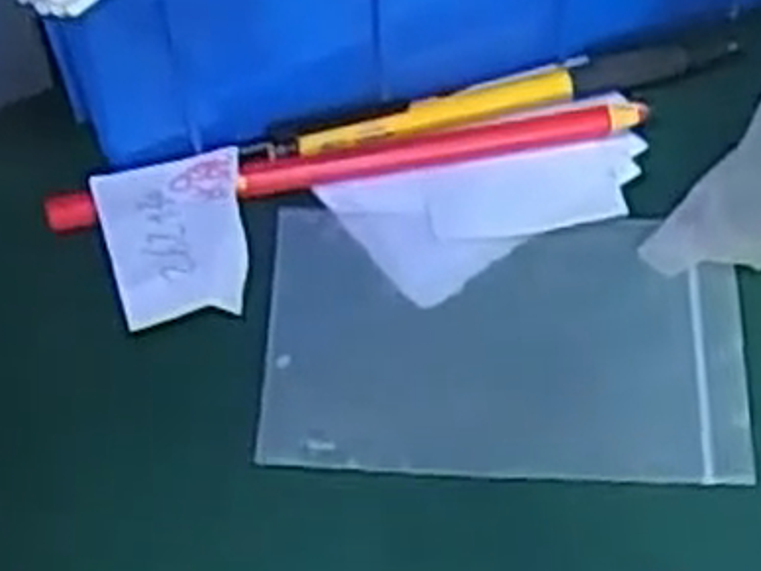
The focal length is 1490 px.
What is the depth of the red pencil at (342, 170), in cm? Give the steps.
Edges: (42, 216), (646, 114)
True span across the view: about 17.5 cm
Span in pixels = sqrt((646 - 42)^2 + (216 - 114)^2) = 613 px
Depth = focal length * true span / span in pixels = 1490 * 17.5 / 613 = 42.5 cm
